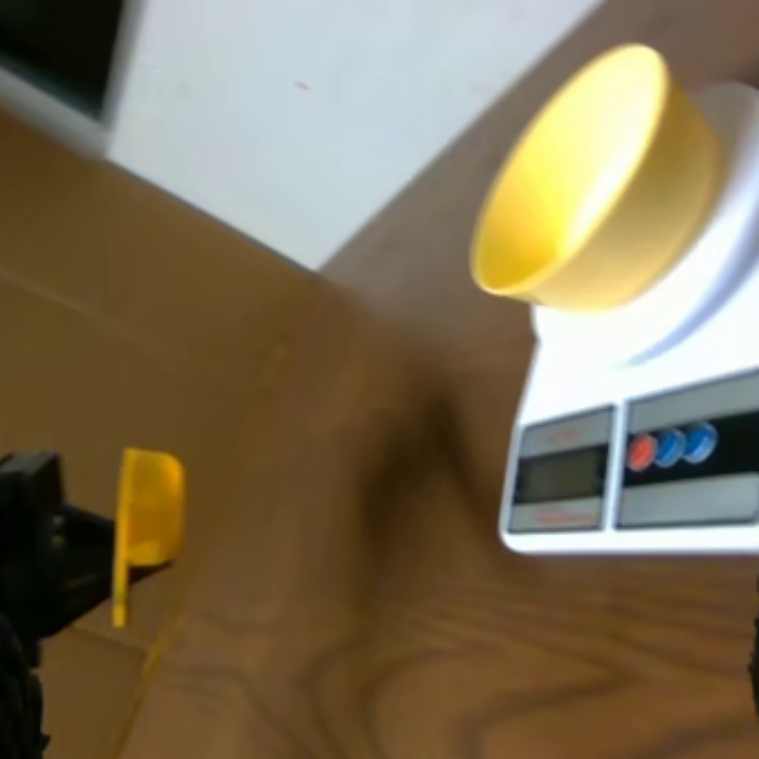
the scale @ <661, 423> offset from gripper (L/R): right by 11 centimeters
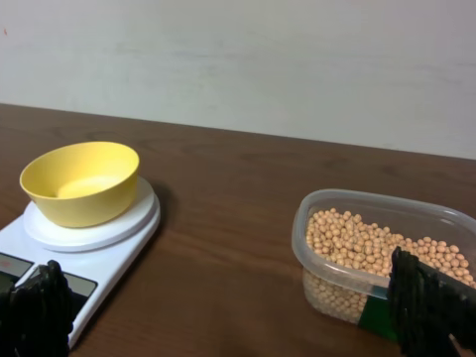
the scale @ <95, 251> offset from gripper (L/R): left by 13 centimeters
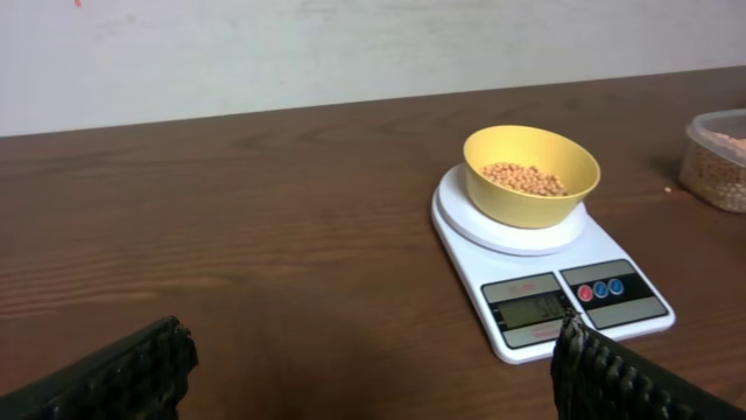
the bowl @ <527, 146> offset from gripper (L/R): right by 15 centimeters
